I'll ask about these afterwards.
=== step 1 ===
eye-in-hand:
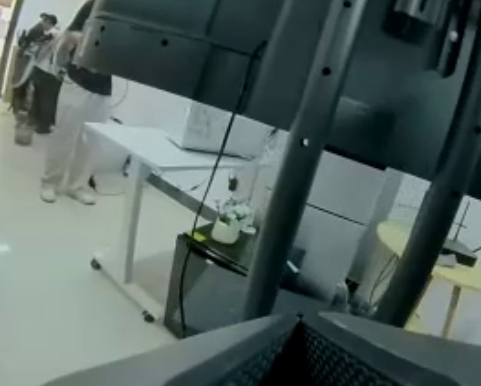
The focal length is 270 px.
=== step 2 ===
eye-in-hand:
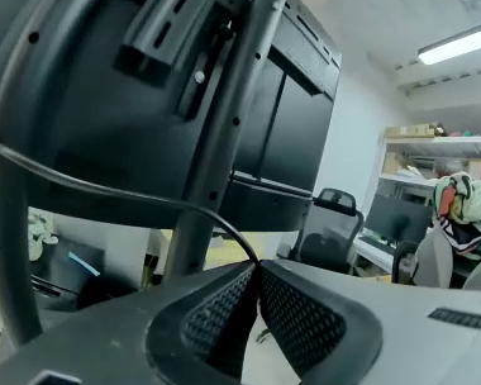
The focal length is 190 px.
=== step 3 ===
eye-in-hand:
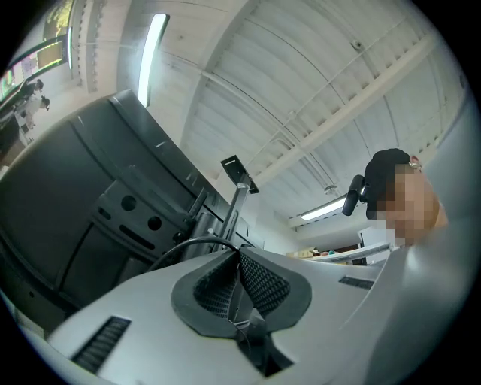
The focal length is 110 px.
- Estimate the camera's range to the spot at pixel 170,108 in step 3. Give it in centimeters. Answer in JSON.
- {"estimate_cm": 138.6}
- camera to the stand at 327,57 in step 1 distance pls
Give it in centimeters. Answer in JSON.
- {"estimate_cm": 29.8}
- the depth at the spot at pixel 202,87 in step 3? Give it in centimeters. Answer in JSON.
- {"estimate_cm": 115.2}
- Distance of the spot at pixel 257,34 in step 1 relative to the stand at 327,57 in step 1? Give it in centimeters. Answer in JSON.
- {"estimate_cm": 18.7}
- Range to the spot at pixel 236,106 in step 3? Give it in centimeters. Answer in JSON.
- {"estimate_cm": 129.0}
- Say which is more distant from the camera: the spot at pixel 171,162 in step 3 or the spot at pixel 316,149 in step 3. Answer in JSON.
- {"estimate": "spot at pixel 316,149 in step 3"}
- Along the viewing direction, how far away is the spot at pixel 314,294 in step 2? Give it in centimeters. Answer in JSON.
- {"estimate_cm": 7.1}
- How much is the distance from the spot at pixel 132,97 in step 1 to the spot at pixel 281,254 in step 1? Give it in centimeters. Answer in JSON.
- {"estimate_cm": 287.3}
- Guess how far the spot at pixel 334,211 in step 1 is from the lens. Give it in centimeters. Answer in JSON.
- {"estimate_cm": 121.6}
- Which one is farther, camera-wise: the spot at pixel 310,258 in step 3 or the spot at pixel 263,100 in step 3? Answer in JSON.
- {"estimate": "spot at pixel 310,258 in step 3"}
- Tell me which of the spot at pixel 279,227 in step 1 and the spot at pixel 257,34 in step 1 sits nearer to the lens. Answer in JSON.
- {"estimate": "spot at pixel 279,227 in step 1"}
